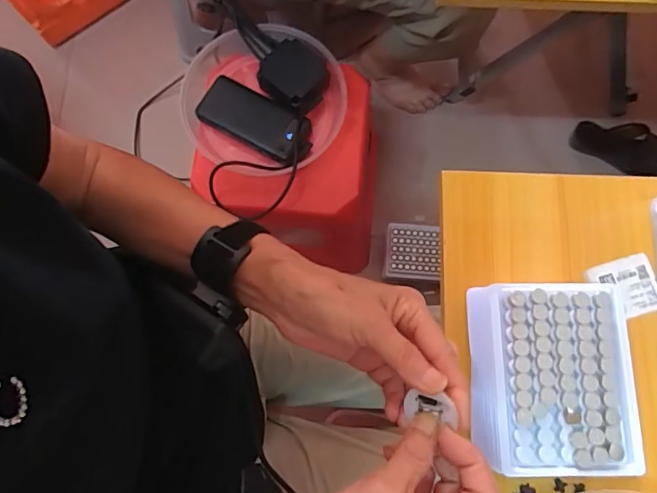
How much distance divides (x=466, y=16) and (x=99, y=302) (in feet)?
1.886

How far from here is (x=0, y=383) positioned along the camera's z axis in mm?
200

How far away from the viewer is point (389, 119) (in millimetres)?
997

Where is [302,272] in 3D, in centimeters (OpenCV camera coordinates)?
(-1.6, 1.6, 28.8)

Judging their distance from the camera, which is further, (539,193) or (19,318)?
(539,193)

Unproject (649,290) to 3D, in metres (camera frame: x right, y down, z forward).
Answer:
(0.276, 0.038, 0.397)

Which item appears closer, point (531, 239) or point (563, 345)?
point (563, 345)

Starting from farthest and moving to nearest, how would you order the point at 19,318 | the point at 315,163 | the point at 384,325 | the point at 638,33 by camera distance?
the point at 638,33 → the point at 315,163 → the point at 384,325 → the point at 19,318

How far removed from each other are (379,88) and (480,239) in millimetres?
651

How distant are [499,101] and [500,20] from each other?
19.1 centimetres

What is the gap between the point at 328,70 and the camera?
26.03 inches

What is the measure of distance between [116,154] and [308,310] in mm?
199

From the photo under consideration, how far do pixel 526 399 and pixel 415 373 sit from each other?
0.106 meters

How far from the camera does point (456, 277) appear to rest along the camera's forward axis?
407 millimetres

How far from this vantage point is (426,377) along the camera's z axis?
26.6cm

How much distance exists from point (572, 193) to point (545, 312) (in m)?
0.140

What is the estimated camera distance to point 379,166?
3.315ft

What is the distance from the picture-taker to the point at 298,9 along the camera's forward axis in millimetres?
974

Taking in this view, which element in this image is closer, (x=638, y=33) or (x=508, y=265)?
(x=508, y=265)

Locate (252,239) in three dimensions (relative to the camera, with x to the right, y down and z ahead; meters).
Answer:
(-0.050, -0.005, 0.310)

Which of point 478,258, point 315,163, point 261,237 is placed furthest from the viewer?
point 315,163

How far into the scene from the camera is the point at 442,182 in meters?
0.418

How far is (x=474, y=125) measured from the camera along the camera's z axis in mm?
978
